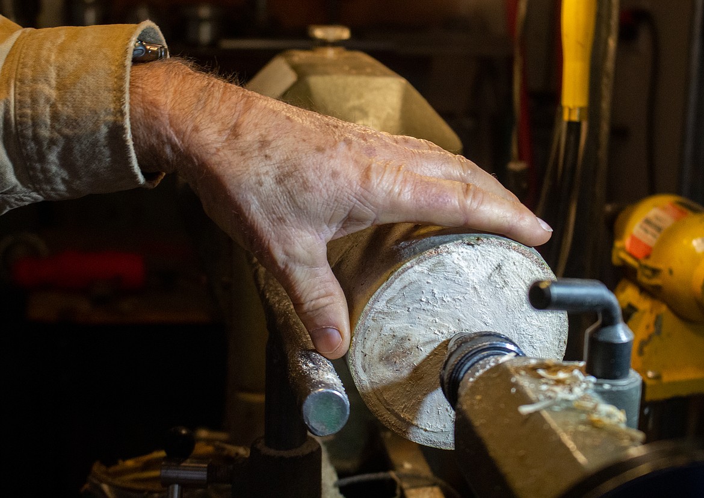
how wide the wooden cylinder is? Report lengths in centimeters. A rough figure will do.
10 centimetres.

